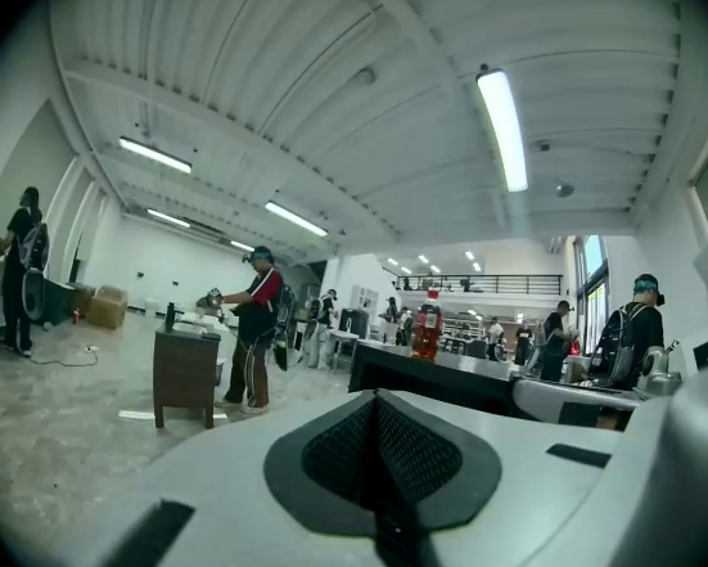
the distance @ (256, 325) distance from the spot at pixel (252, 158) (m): 2.21
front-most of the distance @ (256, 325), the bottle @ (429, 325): bottle
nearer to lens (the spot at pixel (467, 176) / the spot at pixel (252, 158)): spot at pixel (467, 176)
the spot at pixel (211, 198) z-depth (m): 3.03
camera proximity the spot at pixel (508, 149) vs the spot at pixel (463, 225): spot at pixel (508, 149)
